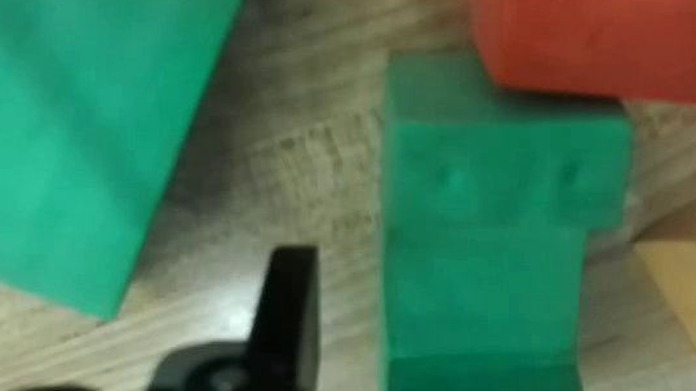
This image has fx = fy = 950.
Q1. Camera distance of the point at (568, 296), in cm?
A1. 16.9 cm

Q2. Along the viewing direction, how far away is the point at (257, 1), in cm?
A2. 17.1 cm

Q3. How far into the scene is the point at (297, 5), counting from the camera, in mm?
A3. 172 mm

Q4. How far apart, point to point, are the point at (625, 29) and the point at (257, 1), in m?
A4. 0.069 m

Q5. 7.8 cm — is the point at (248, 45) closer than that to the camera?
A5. no

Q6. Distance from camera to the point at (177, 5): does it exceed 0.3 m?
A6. no

